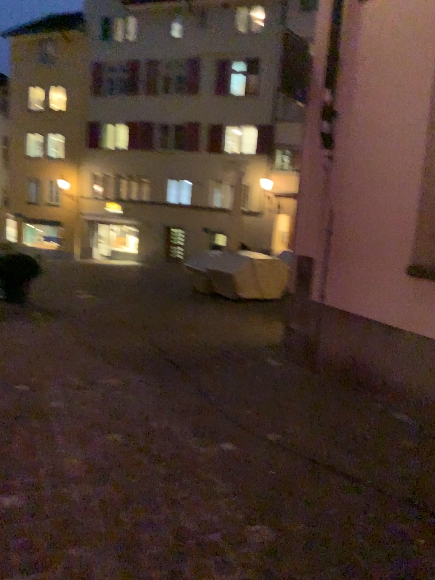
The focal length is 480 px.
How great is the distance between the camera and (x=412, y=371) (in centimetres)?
364

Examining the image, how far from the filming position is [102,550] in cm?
188

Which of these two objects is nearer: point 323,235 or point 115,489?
point 115,489

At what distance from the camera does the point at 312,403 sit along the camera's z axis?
3654mm

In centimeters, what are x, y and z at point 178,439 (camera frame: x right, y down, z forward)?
(-23, 95, 294)

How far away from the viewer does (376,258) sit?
3.79m

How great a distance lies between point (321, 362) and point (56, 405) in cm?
225

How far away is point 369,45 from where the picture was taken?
3924mm

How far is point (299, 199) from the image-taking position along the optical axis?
441 centimetres

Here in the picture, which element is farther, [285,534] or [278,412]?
[278,412]

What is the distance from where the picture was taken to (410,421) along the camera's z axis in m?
3.31

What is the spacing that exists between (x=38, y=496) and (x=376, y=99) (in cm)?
357

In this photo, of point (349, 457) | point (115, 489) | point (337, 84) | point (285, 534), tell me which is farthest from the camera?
point (337, 84)

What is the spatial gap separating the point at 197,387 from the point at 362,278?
1.63 meters

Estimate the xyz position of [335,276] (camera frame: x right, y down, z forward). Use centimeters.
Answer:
(106, -6, 428)

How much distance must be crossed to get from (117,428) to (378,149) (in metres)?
2.81

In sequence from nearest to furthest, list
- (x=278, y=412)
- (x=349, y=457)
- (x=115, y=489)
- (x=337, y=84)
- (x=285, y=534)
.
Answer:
(x=285, y=534)
(x=115, y=489)
(x=349, y=457)
(x=278, y=412)
(x=337, y=84)

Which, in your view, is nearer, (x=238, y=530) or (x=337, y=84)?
(x=238, y=530)

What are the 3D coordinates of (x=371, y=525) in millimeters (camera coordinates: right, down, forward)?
(687, 1073, 2131)

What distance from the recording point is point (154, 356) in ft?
15.5

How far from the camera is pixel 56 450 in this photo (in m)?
2.69

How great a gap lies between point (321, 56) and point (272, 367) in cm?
280

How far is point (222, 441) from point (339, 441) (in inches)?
28.8
